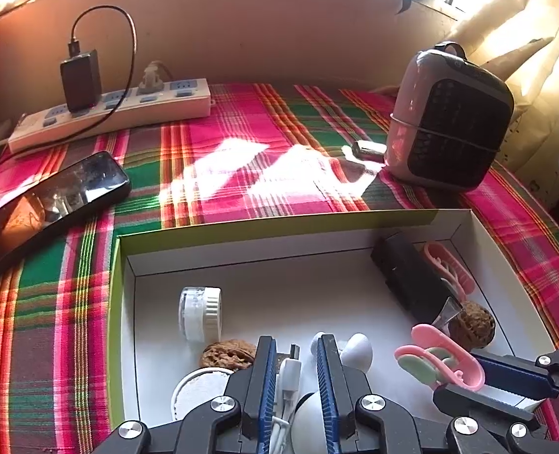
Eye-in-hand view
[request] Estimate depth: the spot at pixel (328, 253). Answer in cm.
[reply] I'd estimate 19.6 cm.
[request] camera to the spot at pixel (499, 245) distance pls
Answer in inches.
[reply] Looks like 9.3 in.
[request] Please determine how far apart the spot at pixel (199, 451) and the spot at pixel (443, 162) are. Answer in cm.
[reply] Roughly 28.0 cm.
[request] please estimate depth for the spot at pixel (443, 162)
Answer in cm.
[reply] About 24.7 cm.
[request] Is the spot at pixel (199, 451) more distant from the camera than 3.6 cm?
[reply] yes
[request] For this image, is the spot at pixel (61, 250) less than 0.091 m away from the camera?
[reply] no
